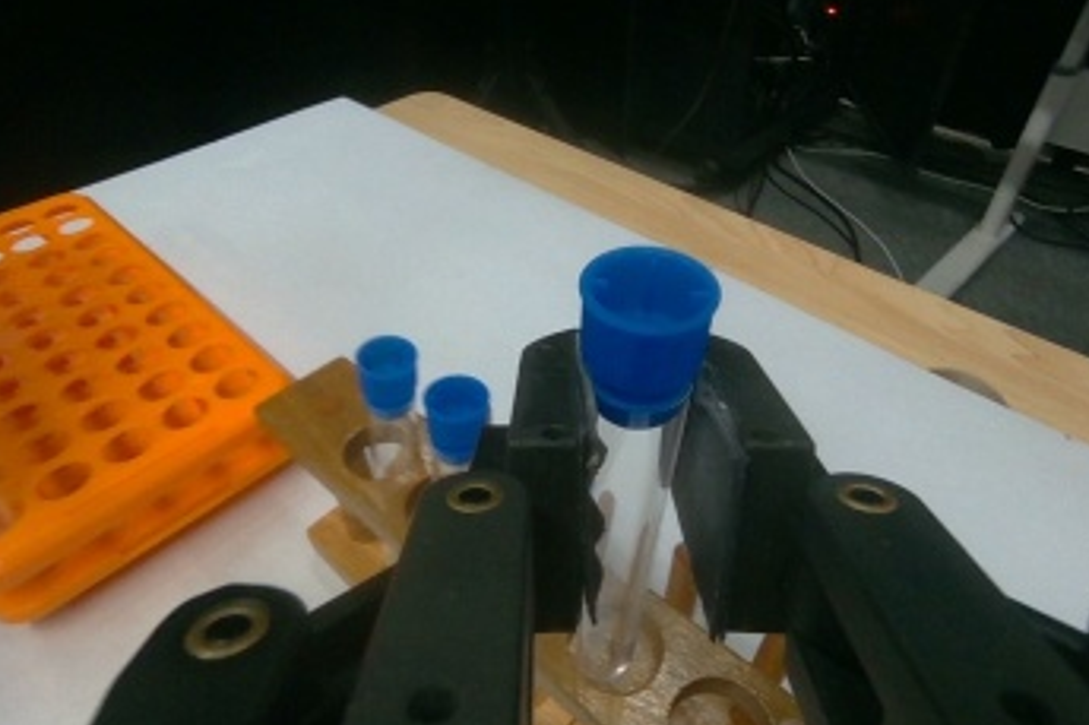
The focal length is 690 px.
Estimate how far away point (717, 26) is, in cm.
142.2
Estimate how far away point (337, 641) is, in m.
0.062
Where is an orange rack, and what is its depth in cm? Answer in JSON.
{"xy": [90, 378], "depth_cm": 28.5}
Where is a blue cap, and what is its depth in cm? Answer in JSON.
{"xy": [650, 289], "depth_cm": 7.1}
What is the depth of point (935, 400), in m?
0.341
